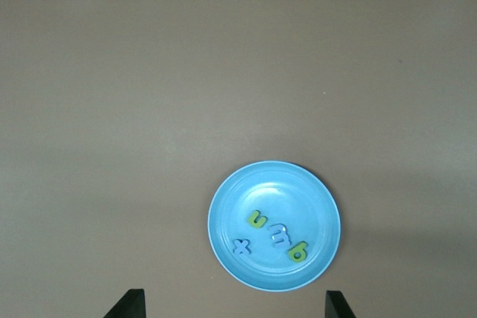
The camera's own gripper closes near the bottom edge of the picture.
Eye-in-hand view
From fingertips to the blue plate located at (316, 205), what's the distance?
I estimate 0.313 metres.
